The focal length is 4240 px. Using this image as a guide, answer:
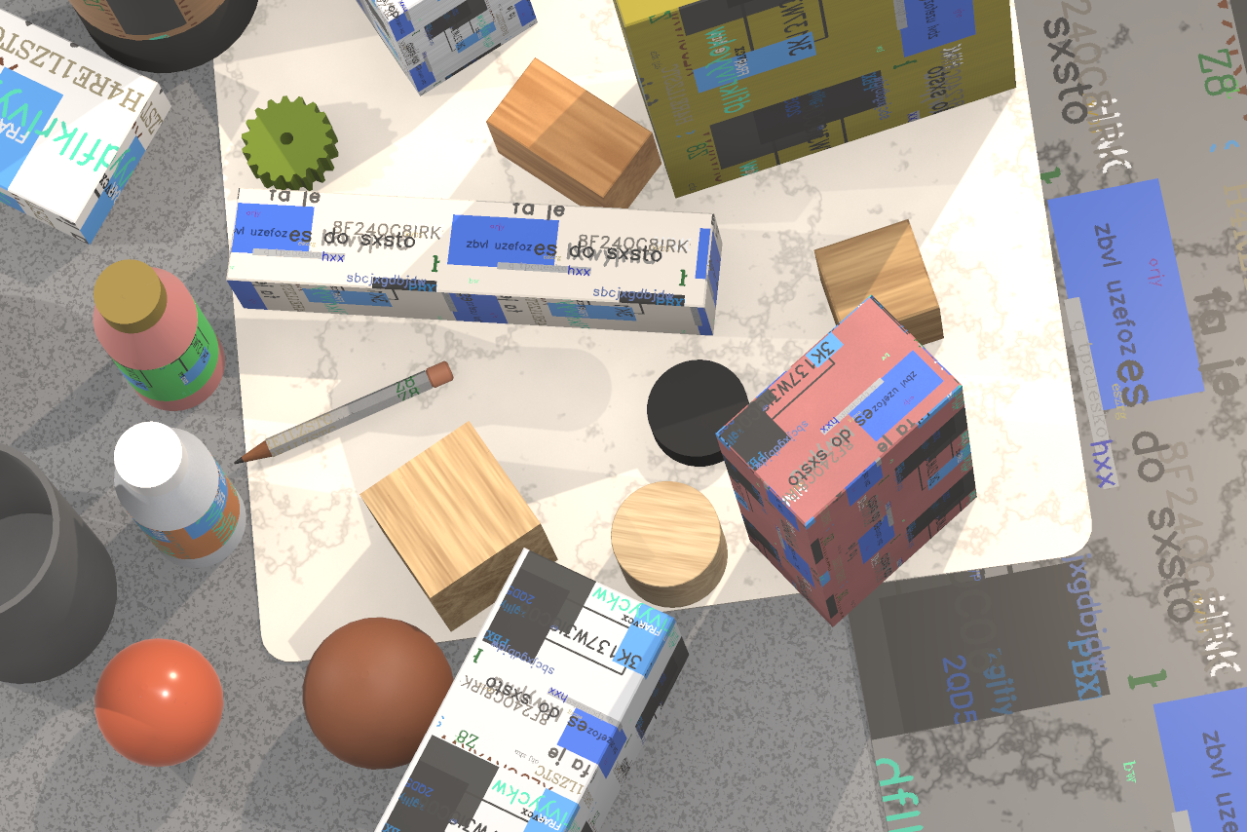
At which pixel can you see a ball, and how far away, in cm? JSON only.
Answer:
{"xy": [375, 691], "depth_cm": 182.5}

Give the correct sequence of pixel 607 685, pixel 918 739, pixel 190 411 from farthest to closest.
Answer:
1. pixel 918 739
2. pixel 190 411
3. pixel 607 685

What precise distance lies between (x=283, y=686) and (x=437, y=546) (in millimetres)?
109

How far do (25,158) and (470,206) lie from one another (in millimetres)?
213

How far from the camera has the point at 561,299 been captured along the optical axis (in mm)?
1896

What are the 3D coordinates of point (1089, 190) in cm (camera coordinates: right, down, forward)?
(29.5, -14.3, 268.3)

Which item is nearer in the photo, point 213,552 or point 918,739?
point 213,552

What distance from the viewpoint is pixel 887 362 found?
5.712 ft

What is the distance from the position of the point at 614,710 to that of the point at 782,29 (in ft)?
0.980

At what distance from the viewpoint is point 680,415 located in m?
1.898

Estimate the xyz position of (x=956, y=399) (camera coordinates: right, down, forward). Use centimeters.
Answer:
(13.7, -0.7, 174.5)

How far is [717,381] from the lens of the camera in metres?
1.901

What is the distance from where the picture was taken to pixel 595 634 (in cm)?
182.0

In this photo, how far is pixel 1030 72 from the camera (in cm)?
271.2

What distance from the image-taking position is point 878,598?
8.587ft

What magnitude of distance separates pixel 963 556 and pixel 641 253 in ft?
0.646

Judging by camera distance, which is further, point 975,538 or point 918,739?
point 918,739

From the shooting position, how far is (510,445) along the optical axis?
1.920m
